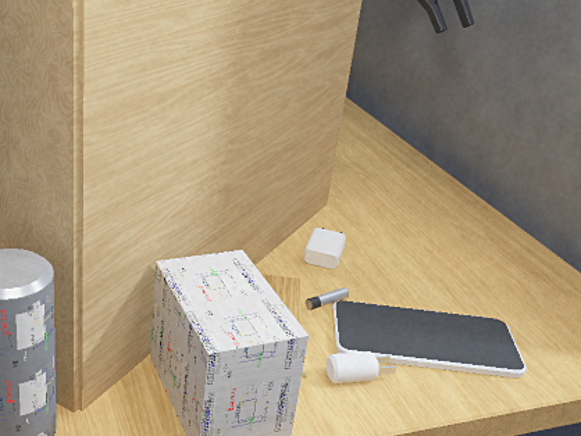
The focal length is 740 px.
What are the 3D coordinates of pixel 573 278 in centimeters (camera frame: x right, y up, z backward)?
(28.8, -6.2, -78.9)

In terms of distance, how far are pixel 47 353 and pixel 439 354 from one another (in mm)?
326

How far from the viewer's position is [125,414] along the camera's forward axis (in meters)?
0.53

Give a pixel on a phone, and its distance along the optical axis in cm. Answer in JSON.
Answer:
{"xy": [427, 338], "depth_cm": 64.6}

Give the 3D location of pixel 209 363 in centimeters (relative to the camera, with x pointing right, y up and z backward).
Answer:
(-5.0, -9.0, -45.9)

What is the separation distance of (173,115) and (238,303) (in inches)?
5.36

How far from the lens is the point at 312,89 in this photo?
2.345 feet

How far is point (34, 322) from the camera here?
428 mm

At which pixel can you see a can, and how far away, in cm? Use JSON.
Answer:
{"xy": [10, 351], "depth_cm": 42.8}

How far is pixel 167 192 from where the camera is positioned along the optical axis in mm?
531

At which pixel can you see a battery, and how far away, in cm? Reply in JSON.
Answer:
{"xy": [327, 299], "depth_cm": 67.7}

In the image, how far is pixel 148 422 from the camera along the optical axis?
0.52 metres

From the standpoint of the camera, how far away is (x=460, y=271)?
2.529ft

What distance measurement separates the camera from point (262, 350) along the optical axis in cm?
47.4

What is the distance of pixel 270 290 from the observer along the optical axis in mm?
525
